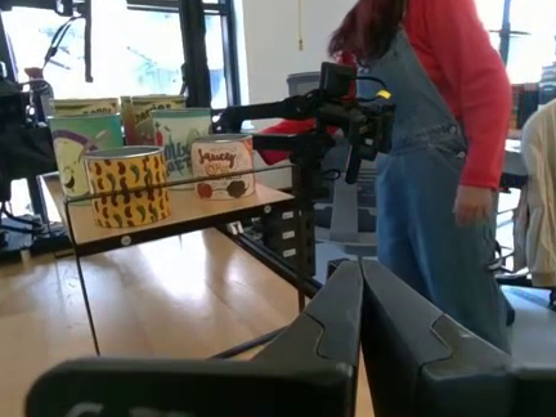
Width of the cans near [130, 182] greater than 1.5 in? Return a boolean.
True
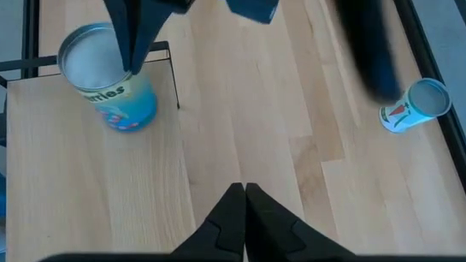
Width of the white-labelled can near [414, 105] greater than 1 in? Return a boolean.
True
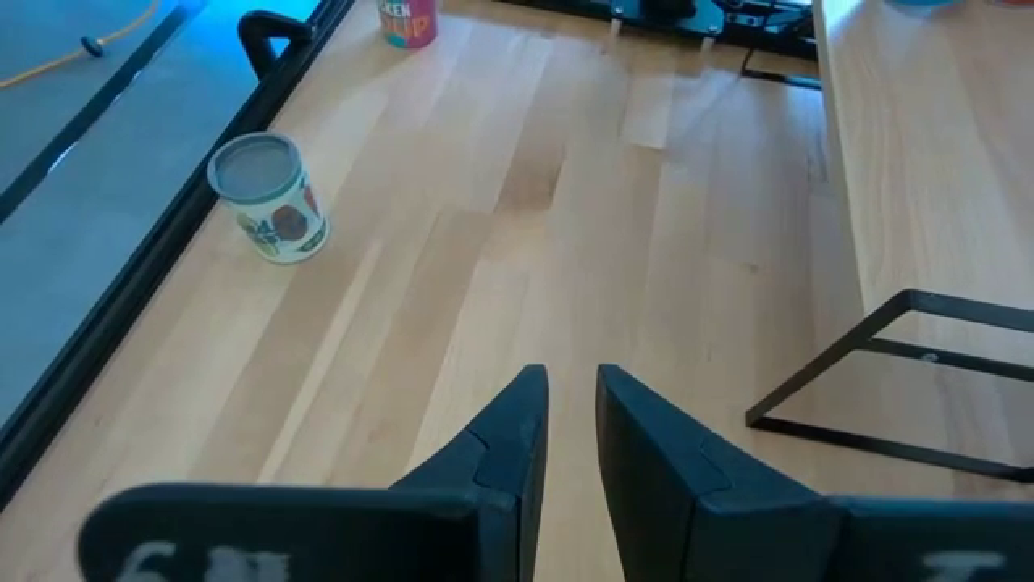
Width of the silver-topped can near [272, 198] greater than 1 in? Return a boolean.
True
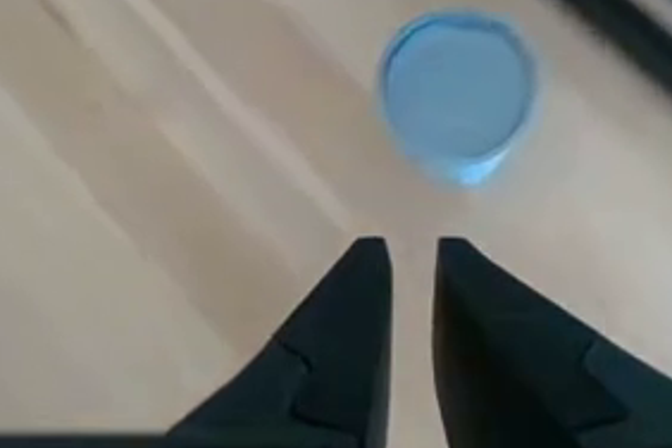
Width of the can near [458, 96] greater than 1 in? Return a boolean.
True
